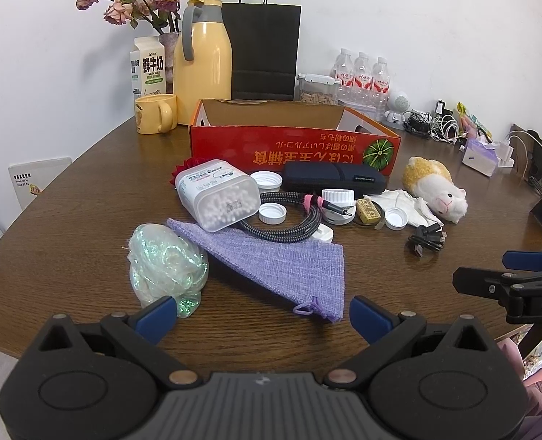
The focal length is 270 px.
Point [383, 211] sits 312 millimeters from the camera.
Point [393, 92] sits 753 millimeters from the camera.
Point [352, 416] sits 44 millimeters from the camera.
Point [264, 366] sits 160 millimeters from the camera.
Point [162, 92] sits 618 millimeters from the camera.
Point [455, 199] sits 301 millimeters from the camera.
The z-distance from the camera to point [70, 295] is 184 millimeters.
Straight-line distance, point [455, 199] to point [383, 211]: 111 millimeters.
